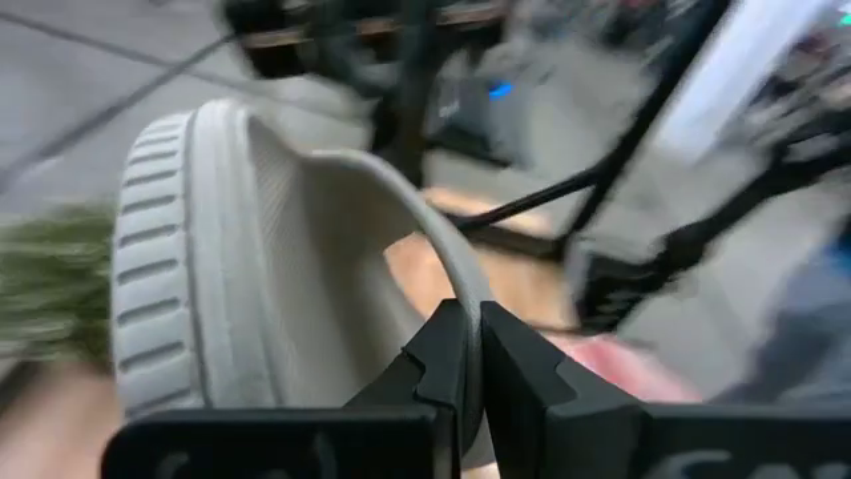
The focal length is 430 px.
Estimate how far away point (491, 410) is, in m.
0.084
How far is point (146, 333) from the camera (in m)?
0.074
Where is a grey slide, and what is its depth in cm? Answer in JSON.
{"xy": [267, 318], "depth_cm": 8.2}
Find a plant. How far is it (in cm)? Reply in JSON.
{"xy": [55, 245], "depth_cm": 41.0}
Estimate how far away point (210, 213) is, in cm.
8.6
